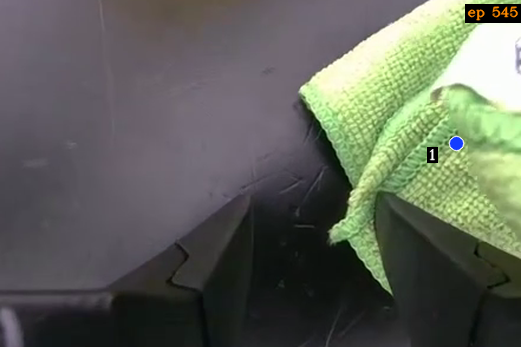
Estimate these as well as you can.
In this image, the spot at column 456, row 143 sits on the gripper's right.
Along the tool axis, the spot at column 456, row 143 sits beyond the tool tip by 11 mm.
